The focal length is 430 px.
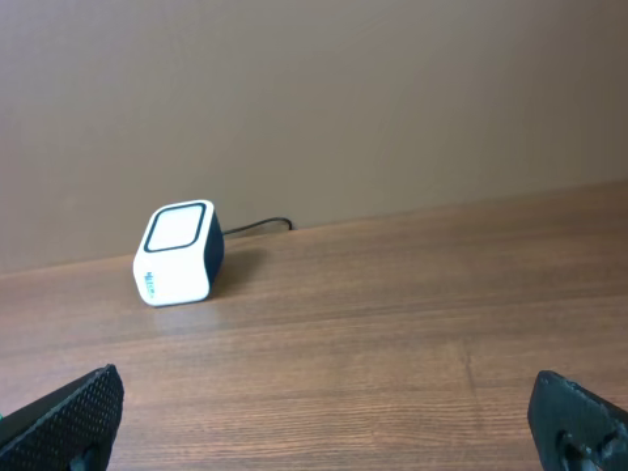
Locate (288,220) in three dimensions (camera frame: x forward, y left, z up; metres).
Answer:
(0.642, 0.038, 0.023)

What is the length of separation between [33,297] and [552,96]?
0.76 meters

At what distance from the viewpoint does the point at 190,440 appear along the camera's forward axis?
32.7 cm

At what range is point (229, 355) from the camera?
1.340ft

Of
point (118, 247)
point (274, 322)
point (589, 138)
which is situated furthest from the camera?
point (118, 247)

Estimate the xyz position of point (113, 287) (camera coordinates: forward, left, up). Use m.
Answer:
(0.596, 0.279, -0.072)

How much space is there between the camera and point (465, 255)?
47.8 cm

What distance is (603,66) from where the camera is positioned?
0.51m

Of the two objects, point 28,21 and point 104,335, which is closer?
point 104,335

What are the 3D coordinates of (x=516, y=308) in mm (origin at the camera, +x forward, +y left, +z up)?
(380, -184, -66)

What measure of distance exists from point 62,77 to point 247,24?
267 mm

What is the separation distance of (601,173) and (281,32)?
465 millimetres

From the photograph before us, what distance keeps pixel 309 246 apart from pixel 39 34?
0.44 meters

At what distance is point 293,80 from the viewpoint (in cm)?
54.9

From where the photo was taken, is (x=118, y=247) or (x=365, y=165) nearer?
(x=365, y=165)

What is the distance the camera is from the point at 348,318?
42.2 cm

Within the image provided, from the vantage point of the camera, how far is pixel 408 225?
576 mm

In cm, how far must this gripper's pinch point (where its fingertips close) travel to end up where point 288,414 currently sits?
25.6

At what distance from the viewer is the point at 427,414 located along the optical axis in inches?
11.83

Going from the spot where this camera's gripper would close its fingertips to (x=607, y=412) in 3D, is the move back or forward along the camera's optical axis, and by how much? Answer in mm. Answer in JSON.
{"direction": "back", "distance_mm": 25}

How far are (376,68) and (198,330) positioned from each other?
1.247ft

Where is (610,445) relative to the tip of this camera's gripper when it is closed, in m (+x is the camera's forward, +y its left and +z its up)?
(-0.028, -0.046, 0.000)

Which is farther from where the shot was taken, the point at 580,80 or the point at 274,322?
the point at 580,80

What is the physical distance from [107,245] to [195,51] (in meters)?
0.34

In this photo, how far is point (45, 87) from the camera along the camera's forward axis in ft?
1.92

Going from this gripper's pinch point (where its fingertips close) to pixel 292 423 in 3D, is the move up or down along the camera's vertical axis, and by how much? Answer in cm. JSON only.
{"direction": "down", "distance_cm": 10.7}

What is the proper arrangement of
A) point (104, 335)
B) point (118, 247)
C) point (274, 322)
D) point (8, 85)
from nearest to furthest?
point (274, 322)
point (104, 335)
point (8, 85)
point (118, 247)
